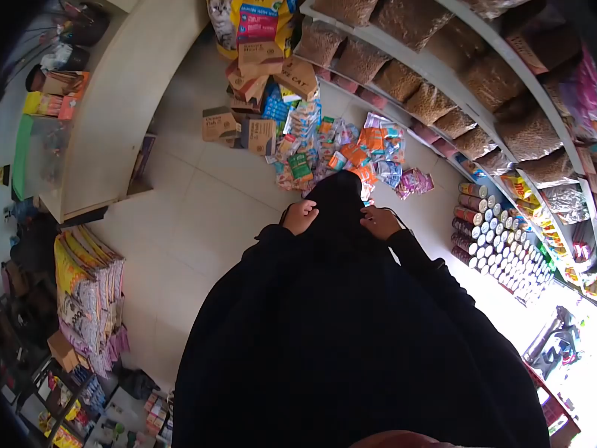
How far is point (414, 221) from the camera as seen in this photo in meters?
1.189

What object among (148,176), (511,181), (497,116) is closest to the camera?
(497,116)

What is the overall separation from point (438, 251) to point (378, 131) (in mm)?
772

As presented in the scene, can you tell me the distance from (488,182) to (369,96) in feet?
2.471

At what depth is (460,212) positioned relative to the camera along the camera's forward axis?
107.7 centimetres

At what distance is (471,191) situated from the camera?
0.992 metres

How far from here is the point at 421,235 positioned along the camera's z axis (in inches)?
46.81

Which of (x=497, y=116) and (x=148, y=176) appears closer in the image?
(x=497, y=116)

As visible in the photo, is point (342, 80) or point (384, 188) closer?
point (342, 80)

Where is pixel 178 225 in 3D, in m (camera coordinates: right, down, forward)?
(-0.680, 0.007, 1.178)

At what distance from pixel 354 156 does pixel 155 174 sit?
1.096 m

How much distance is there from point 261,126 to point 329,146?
336mm

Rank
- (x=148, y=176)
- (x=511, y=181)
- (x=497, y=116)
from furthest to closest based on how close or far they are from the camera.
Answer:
(x=148, y=176) > (x=511, y=181) > (x=497, y=116)

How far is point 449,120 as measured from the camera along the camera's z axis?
65.5 cm

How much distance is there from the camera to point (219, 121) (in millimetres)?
922

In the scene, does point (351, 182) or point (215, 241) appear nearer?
point (351, 182)

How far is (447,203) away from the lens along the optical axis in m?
1.128

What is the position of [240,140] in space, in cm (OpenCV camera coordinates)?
(-28.2, -39.5, 102.7)

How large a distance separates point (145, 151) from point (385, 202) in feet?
4.531

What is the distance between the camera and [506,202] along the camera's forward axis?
35.71 inches

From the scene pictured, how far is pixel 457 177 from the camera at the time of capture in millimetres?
1072

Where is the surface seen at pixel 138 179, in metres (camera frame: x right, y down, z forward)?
(-0.971, -0.273, 1.134)

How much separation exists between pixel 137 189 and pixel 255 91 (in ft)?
3.005
